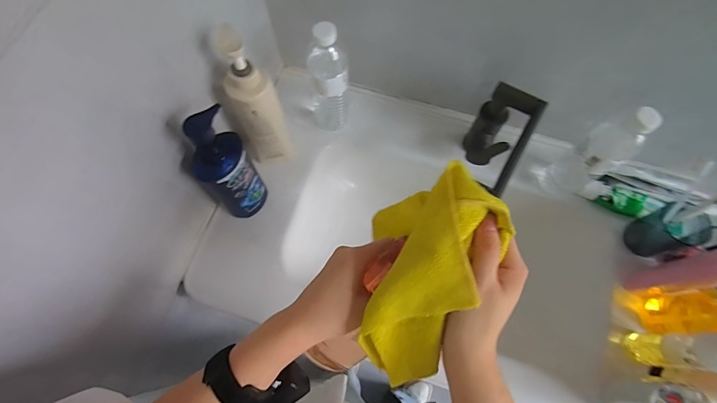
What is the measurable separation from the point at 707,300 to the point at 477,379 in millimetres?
472

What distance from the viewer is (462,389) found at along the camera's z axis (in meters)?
0.294

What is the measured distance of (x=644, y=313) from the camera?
1.899 feet

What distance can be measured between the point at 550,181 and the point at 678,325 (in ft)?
0.908

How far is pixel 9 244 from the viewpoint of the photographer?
0.303 meters

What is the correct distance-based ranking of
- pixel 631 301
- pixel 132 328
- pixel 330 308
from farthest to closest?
pixel 631 301 → pixel 132 328 → pixel 330 308

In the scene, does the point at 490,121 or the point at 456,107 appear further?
the point at 456,107

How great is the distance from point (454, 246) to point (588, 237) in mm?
481

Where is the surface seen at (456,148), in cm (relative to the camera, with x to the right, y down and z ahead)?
(18.3, -10.0, 68.3)

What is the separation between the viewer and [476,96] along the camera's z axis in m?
0.664

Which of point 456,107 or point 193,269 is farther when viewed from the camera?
point 456,107

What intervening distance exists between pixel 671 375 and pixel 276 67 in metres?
0.807

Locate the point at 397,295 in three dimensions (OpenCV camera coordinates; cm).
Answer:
(3.2, 7.7, 29.9)

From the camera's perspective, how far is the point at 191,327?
0.610 metres

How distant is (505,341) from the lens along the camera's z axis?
0.697 metres

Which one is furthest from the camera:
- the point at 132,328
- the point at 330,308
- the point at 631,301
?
the point at 631,301

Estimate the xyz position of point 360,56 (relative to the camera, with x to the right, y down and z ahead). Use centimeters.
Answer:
(0.4, -26.3, 66.4)

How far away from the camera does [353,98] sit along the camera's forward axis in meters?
0.685

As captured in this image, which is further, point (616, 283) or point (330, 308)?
point (616, 283)

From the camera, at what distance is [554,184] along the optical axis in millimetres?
647

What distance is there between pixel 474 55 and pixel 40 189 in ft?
2.053

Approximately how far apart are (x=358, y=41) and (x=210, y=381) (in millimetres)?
566

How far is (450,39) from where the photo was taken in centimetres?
64.0
